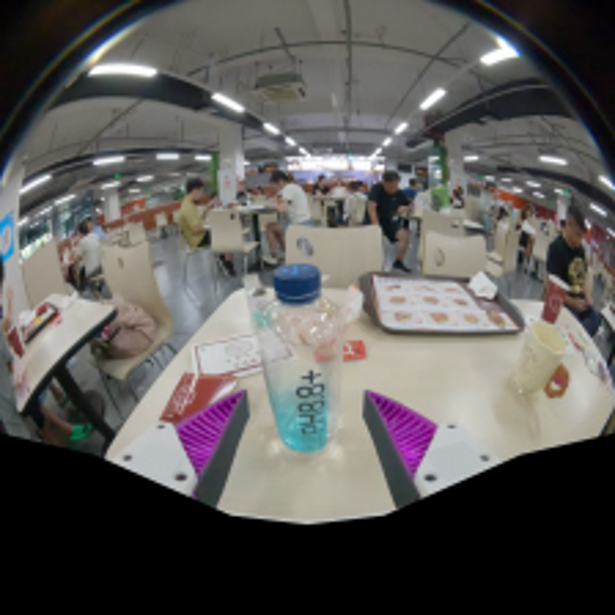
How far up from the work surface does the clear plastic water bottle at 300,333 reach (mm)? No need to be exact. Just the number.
203
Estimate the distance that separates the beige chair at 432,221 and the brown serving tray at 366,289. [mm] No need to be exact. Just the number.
1389
